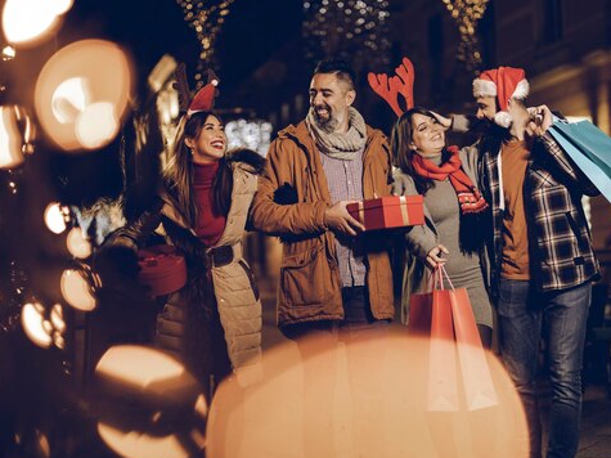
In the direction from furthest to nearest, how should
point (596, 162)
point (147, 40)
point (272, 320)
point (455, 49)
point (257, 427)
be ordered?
point (455, 49) > point (272, 320) > point (147, 40) > point (257, 427) > point (596, 162)

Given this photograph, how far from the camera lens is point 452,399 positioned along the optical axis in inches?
166

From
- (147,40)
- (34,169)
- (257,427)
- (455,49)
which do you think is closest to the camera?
(34,169)

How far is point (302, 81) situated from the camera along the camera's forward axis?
1449 inches

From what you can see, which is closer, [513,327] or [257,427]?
[513,327]

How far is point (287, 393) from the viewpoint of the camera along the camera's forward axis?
8709mm

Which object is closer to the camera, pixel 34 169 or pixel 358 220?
pixel 34 169

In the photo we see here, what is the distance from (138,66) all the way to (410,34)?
18.7m

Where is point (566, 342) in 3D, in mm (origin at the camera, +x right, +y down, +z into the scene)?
(1199, 523, 4356)

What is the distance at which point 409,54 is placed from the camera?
28573 mm

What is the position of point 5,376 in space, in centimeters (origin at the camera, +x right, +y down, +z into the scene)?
(-89, 44, 283)

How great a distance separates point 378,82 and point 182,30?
6109 millimetres

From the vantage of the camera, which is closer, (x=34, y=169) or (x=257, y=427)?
(x=34, y=169)

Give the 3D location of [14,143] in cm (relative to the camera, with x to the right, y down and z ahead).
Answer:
(-87, -25, 285)

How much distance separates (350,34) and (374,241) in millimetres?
15166

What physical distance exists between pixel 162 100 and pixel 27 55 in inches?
605

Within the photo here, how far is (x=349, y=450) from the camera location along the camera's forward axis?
215 inches

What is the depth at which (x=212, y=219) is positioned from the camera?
4612 millimetres

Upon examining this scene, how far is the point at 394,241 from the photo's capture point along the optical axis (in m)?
4.74

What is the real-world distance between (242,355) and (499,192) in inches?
57.6

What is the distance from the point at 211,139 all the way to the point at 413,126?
3.26 feet

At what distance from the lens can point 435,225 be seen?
469 centimetres

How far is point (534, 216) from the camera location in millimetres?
4430
